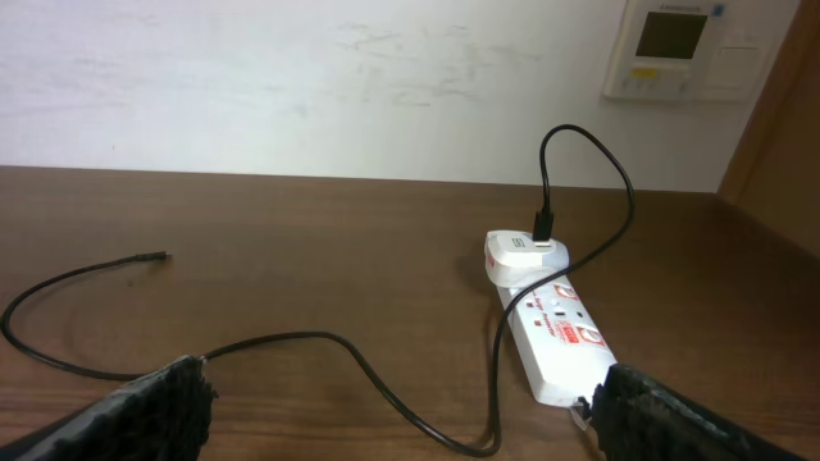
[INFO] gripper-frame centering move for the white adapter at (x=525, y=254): 101 millimeters right, 97 millimeters down
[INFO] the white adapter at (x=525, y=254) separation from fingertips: 283 millimeters
